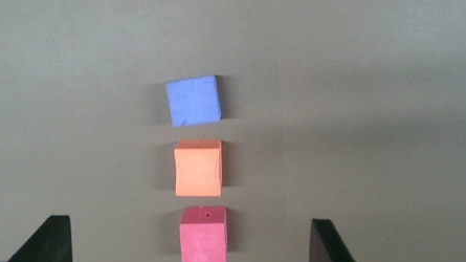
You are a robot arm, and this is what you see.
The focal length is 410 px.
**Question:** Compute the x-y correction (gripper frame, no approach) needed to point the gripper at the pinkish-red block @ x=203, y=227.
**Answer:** Left: 0.8 cm, down: 15.7 cm

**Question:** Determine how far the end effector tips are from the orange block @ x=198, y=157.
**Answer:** 37.2 cm

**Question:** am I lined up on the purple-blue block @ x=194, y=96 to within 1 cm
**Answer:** No

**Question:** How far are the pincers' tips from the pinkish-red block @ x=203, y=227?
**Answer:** 39.7 cm

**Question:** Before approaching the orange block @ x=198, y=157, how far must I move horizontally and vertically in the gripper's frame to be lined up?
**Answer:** Left: 1.5 cm, down: 6.1 cm

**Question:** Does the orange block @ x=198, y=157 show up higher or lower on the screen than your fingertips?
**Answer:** Higher

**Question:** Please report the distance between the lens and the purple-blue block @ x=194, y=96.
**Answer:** 52.4 cm

